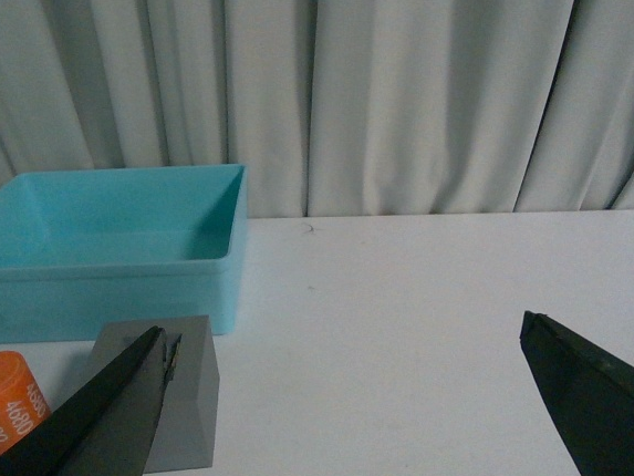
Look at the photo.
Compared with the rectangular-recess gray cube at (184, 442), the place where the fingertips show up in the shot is higher.
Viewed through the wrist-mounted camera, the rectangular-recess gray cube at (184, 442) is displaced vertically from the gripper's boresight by 9 in down.
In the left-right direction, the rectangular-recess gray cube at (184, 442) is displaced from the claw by 3 in to the left.
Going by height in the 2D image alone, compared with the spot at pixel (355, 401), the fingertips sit higher.
